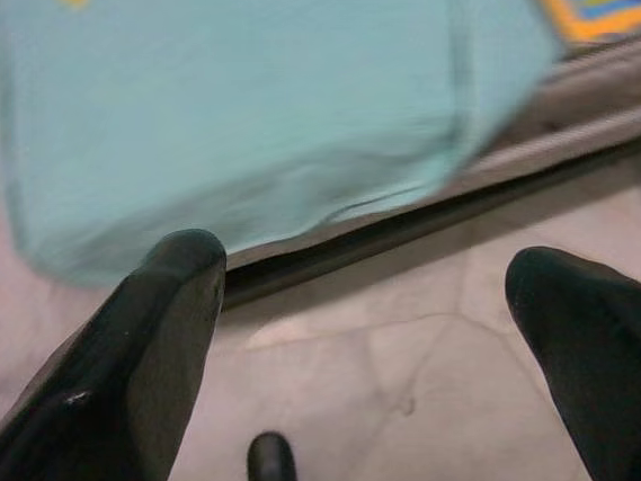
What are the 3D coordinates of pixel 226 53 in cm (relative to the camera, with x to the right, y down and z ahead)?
(-7.1, -14.4, 35.3)

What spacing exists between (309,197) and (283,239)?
46 mm

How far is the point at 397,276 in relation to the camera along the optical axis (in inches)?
28.64

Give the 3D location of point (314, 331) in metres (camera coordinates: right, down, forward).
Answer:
(-0.007, 0.139, 0.707)

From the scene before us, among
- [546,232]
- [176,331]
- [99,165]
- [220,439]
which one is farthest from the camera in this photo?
[546,232]

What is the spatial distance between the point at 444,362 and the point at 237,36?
556 millimetres

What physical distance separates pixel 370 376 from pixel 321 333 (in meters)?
0.098

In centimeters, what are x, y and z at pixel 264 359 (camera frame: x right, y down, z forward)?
(-8.3, 18.0, 70.2)

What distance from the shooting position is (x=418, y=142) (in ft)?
1.121

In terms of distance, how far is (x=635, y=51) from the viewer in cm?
36.7

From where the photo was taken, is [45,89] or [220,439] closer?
[45,89]

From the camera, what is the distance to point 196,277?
83 mm

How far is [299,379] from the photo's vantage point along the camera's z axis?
0.701 m

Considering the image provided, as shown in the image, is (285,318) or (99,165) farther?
(285,318)

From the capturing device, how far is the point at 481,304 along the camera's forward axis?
28.55 inches

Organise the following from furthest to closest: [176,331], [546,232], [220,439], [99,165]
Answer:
[546,232]
[220,439]
[99,165]
[176,331]

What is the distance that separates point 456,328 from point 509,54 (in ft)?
1.536

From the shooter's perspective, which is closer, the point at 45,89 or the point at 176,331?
the point at 176,331

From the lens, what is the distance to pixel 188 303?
0.261 feet

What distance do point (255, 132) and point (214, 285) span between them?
260mm

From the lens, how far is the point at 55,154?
338 mm

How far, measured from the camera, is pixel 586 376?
7.6cm

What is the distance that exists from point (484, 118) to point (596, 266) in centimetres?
28.9
